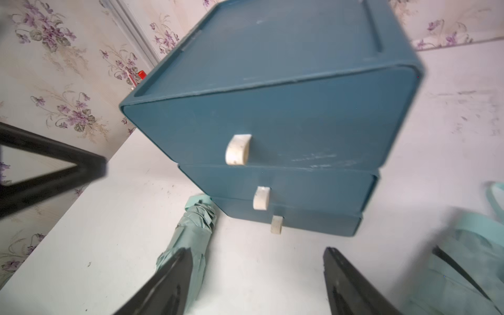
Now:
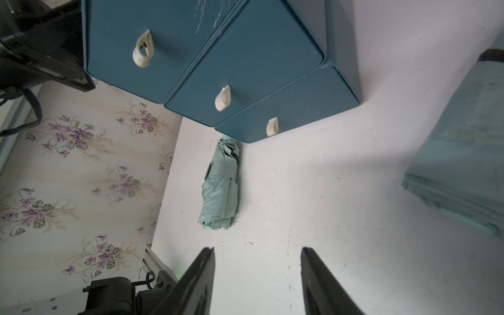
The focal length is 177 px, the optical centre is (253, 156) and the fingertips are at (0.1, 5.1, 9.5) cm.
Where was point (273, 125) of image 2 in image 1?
[280, 225]
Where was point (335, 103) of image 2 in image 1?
[338, 230]
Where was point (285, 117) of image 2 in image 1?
[291, 221]
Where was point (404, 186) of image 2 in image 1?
out of view
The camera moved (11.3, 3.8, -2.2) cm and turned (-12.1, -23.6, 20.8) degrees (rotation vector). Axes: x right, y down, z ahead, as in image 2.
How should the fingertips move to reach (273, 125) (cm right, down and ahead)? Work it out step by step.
In image 1: (280, 225)
Lens distortion: small
Corrected for the turn = (280, 225) rotated by (12.1, 23.6, -20.8) degrees = (380, 164)
Disparity in x = 380 − 273 = 107 px
Pixels from centre = 380 − 253 = 127 px
Depth = (focal length × move right − pixels from centre × move ahead) ÷ disparity = (177 × 11.3 − 127 × (-2.2)) ÷ 107 = (2000.1 − (-279.4)) ÷ 107 = 2279.5 ÷ 107 = 21.3 cm
Right of the camera ≈ 2.5 cm
Down from the camera ≈ -3.5 cm
Offset = (right, down, depth) − fingertips = (2.5, -3.5, 21.3) − (0.1, 5.1, 9.5) = (2.4, -8.6, 11.8) cm
Between the fingers? no
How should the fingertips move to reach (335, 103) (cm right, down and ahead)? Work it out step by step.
In image 1: (338, 230)
Lens distortion: small
Corrected for the turn = (338, 230) rotated by (12.1, 23.6, -20.8) degrees = (472, 148)
Disparity in x = 472 − 335 = 137 px
Pixels from centre = 472 − 253 = 219 px
Depth = (focal length × move right − pixels from centre × move ahead) ÷ disparity = (177 × 11.3 − 219 × (-2.2)) ÷ 137 = (2000.1 − (-481.8)) ÷ 137 = 2481.9 ÷ 137 = 18.1 cm
Right of the camera ≈ 8.4 cm
Down from the camera ≈ -5.1 cm
Offset = (right, down, depth) − fingertips = (8.4, -5.1, 18.1) − (0.1, 5.1, 9.5) = (8.3, -10.2, 8.6) cm
Between the fingers? no
